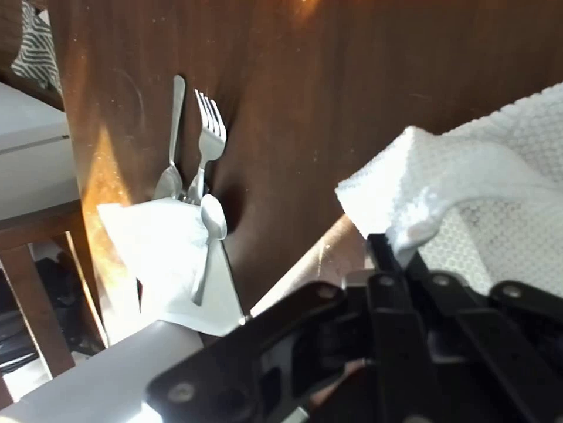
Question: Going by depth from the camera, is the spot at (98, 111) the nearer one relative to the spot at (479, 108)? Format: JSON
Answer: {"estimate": false}

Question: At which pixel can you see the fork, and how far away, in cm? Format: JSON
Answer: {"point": [211, 140], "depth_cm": 36.8}

